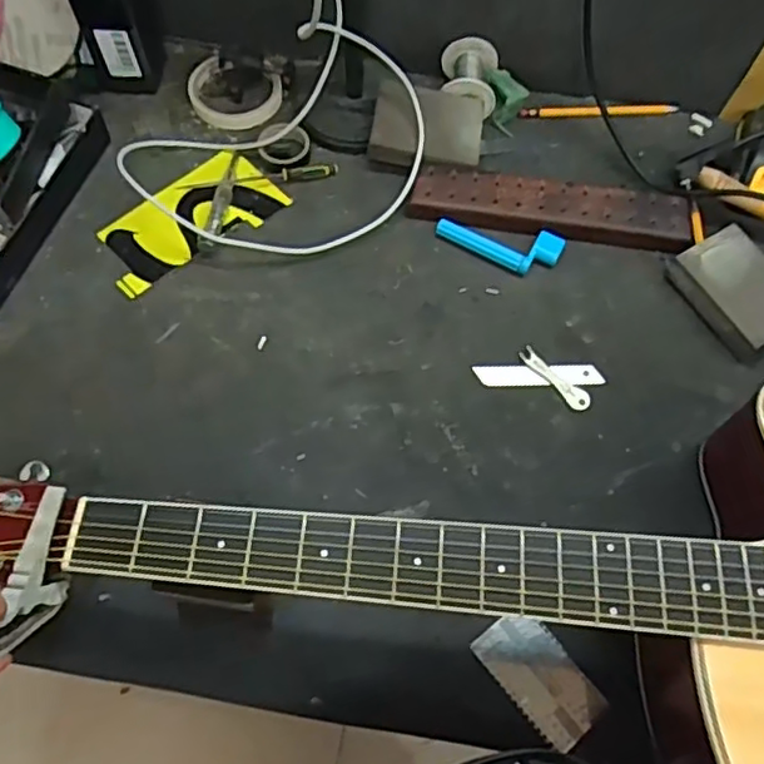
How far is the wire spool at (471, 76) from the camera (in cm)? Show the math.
Edge pixels: (484, 38), (484, 119)
Physical size across the view ≈ 7.7 cm
Size in the image = 119 - 38 = 81 px
Focal length ≈ 740 px
Depth = focal length * physical size / size in the image = 740 * 7.7 / 81 = 70.3 cm
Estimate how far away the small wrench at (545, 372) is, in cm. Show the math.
Edge pixels: (524, 347), (588, 409)
Physical size across the view ≈ 7.2 cm
Size in the image = sqrt((588 - 524)^2 + (409 - 347)^2) = 89 px
Depth = focal length * physical size / size in the image = 740 * 7.2 / 89 = 59.9 cm
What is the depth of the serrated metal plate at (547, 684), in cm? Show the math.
Edge pixels: (494, 622), (586, 733)
Physical size across the view ≈ 9.9 cm
Size in the image = sqrt((586 - 494)^2 + (733 - 622)^2) = 144 px
Depth = focal length * physical size / size in the image = 740 * 9.9 / 144 = 50.9 cm
